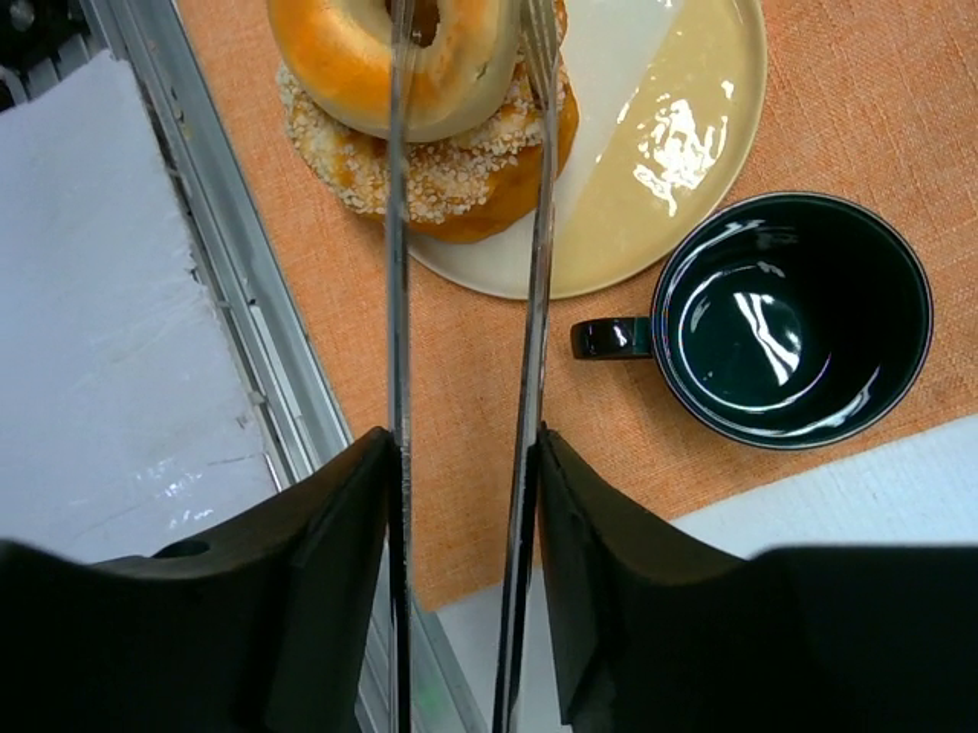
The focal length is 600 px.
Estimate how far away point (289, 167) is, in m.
0.340
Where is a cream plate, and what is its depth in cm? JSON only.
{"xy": [673, 138], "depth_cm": 28.5}
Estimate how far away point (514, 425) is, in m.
0.317
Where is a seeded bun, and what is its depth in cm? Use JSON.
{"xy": [443, 168], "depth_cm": 23.6}
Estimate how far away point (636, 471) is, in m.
0.299
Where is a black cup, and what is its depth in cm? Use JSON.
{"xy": [792, 318], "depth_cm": 27.0}
